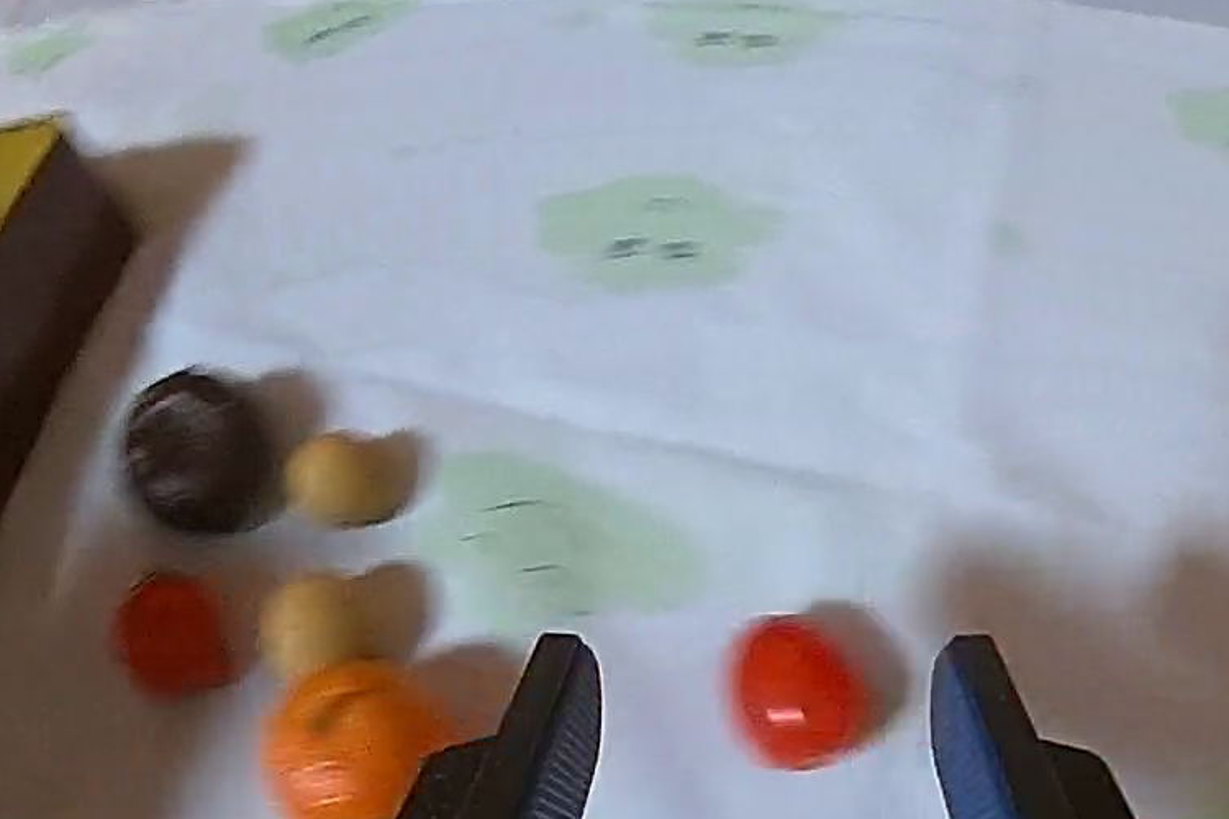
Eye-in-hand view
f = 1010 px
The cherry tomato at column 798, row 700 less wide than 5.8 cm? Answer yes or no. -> Yes
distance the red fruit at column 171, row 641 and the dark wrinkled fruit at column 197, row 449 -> 5 cm
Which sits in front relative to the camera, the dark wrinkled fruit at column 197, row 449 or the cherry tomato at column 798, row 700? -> The cherry tomato
